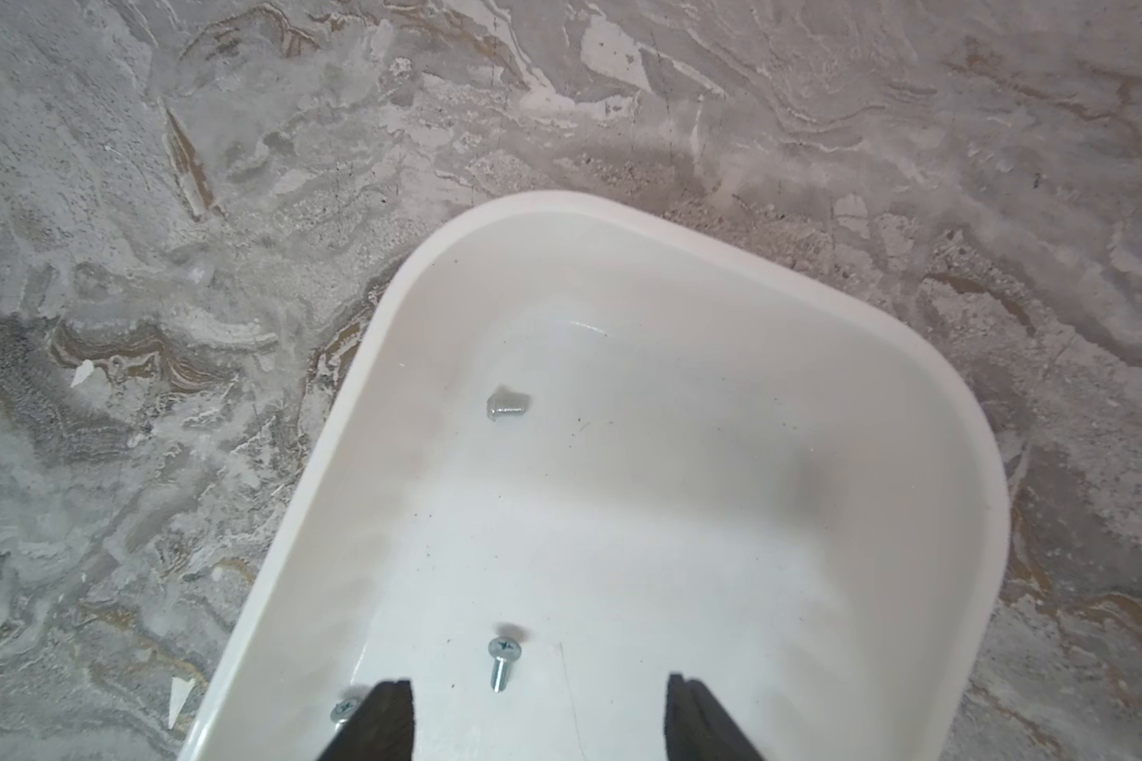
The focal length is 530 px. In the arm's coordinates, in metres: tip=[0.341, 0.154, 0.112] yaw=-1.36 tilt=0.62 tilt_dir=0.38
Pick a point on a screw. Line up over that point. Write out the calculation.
Screw: at (503, 647)
Spot straight below the gripper: (577, 595)
Offset right in the image ≈ -0.026 m
Offset up in the image ≈ -0.017 m
Image right, in the arm's axes = (cos(yaw), sin(yaw)) = (cos(-1.36), sin(-1.36)) = (0.209, -0.978)
Image up, in the arm's axes = (-sin(yaw), cos(yaw)) = (0.978, 0.209)
Move = offset right * image right + offset up * image up = -0.026 * (0.209, -0.978) + (-0.017) * (0.978, 0.209) = (-0.022, 0.022) m
New position = tip + move = (0.341, 0.154) + (-0.022, 0.022) = (0.319, 0.176) m
Length of the move = sqrt((-0.022)^2 + 0.022^2) = 0.031 m
Lined up already (within 0.02 m)? 0.031 >= 0.02, so no
